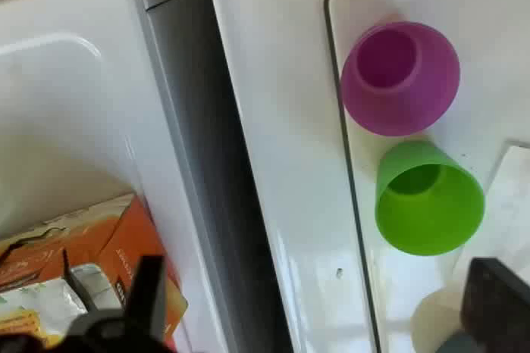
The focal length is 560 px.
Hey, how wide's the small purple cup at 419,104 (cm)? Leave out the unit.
8.7

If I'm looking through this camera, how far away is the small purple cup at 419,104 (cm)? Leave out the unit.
41.0

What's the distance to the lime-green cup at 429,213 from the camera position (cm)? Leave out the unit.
45.2

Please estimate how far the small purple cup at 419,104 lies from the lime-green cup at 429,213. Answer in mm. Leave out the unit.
94

